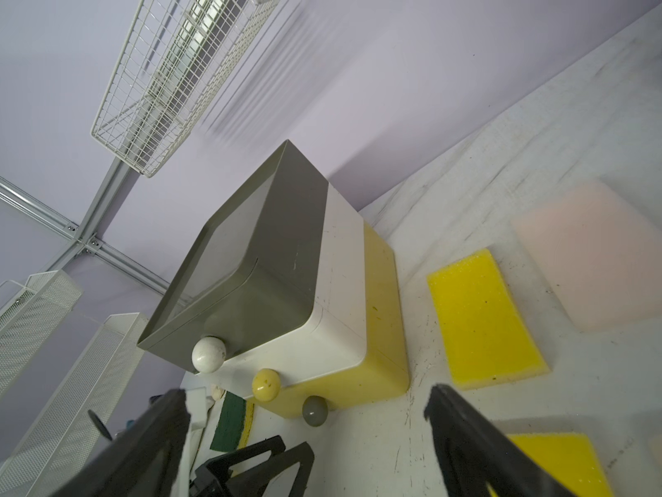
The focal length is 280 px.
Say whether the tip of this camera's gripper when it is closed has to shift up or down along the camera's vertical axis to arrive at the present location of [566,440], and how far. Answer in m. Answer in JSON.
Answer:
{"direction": "down", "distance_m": 0.064}

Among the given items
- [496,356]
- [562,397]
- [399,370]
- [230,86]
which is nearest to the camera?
[562,397]

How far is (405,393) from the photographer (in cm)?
29.5

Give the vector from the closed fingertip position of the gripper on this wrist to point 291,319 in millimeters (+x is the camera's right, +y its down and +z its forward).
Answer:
(-22, 1, 115)

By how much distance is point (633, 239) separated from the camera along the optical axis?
22.5cm

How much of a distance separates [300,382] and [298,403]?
58 millimetres

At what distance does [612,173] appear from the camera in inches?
11.24

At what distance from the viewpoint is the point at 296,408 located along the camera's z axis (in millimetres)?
341

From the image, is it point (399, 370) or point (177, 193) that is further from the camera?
point (177, 193)

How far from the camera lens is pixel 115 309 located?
68.8 cm

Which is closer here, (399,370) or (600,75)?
(399,370)

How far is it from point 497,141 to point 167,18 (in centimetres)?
50.3

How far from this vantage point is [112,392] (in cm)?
51.6

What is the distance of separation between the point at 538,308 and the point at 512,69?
0.339 m

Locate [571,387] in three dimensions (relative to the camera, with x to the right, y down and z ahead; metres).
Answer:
(0.172, 0.094, 0.221)

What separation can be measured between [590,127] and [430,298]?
240mm

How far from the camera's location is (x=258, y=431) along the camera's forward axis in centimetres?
40.7

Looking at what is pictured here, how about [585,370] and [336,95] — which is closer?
[585,370]

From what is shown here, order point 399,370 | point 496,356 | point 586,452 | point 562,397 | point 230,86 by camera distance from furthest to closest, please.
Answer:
point 230,86 → point 399,370 → point 496,356 → point 562,397 → point 586,452

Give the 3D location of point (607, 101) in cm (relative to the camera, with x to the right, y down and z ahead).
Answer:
(29.9, -15.0, 33.1)

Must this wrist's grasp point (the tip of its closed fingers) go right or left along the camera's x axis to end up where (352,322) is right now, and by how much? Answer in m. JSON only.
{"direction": "right", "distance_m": 0.026}

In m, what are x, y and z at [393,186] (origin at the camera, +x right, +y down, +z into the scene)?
(0.118, -0.113, 0.554)

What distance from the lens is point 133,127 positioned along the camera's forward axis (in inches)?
18.22

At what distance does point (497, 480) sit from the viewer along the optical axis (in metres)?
0.067

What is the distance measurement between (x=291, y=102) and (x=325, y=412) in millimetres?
431

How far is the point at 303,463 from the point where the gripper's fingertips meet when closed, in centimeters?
20.2

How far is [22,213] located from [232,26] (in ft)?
2.246
